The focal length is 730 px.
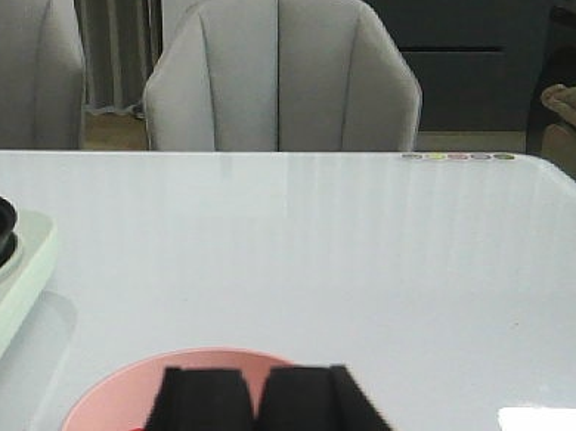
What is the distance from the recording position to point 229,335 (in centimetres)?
51.5

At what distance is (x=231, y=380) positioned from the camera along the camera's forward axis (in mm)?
111

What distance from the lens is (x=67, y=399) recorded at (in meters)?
0.44

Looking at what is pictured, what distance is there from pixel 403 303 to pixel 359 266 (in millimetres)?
70

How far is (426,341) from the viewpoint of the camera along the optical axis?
20.34 inches

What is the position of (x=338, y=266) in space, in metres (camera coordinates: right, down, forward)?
(0.044, 0.044, 0.628)

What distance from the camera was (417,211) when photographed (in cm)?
75.4

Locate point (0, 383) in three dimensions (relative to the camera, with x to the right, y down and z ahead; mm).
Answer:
(-180, 105, 448)

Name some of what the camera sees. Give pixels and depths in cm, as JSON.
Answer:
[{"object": "pink bowl", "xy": [92, 425], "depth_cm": 33.9}]

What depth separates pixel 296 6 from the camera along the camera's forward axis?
4.319 feet

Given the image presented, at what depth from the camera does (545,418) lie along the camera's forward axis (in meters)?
0.44

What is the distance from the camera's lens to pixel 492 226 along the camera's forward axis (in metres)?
0.72

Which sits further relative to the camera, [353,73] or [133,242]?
[353,73]

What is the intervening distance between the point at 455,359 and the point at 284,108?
88.1 centimetres

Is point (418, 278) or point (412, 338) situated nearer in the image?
point (412, 338)

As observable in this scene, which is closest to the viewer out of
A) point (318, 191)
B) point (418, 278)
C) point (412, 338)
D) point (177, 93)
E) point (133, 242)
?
point (412, 338)

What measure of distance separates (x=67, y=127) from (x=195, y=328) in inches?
40.28

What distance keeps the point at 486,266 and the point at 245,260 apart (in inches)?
8.13
